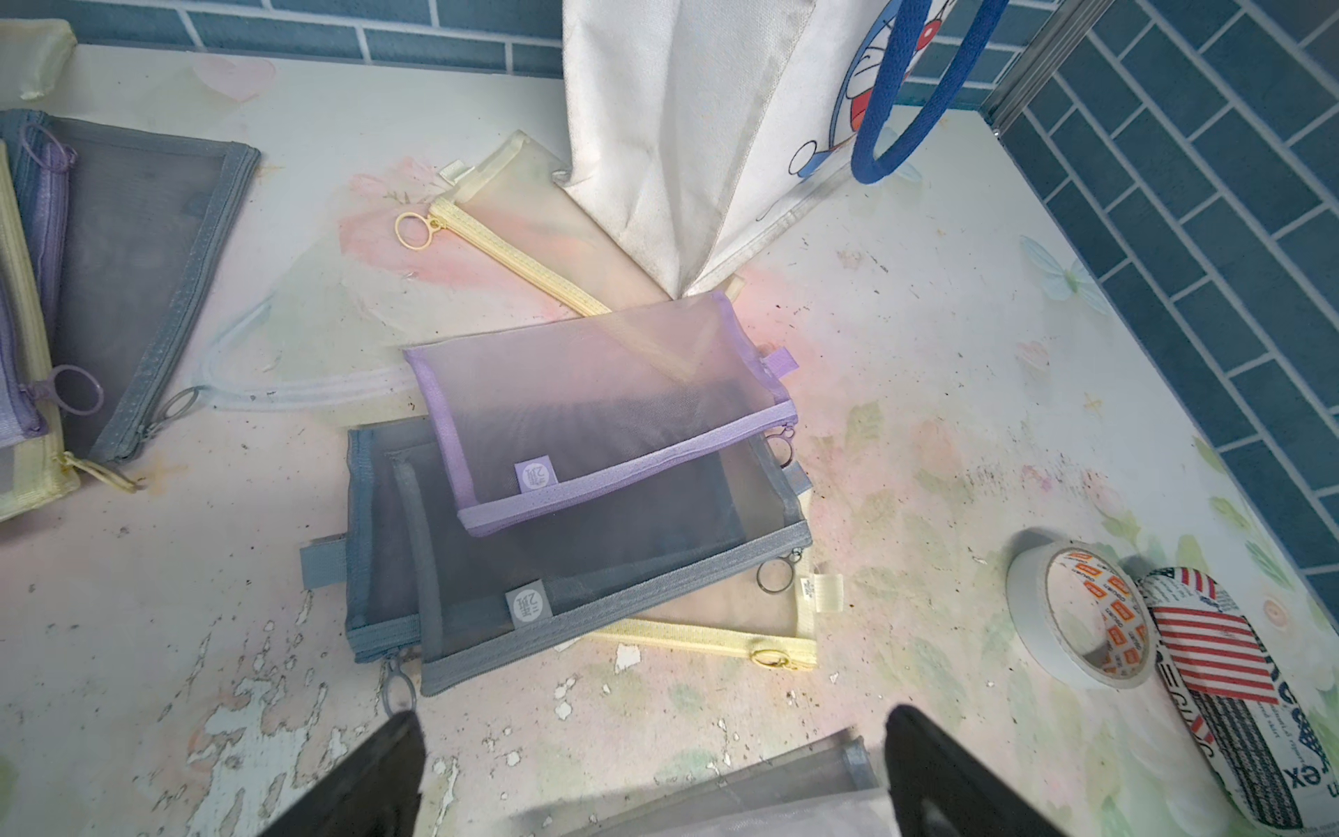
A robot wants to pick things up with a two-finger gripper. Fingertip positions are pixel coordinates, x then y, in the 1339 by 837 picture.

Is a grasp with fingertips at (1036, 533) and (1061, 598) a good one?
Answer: Yes

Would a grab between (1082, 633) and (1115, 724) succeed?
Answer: Yes

